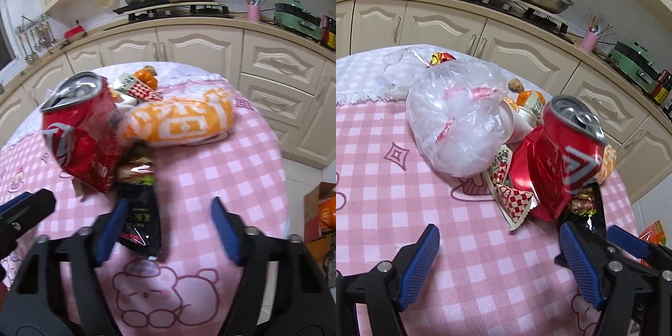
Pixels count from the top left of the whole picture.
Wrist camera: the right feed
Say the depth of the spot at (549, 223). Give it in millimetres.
180 millimetres or so.
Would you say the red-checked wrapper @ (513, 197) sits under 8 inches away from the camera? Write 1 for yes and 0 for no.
1
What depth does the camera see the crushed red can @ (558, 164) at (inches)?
It's 5.0 inches away.
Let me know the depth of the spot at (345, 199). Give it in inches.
4.7 inches from the camera.
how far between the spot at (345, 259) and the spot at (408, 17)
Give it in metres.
About 0.997 metres.
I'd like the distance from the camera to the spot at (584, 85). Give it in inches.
29.1 inches.
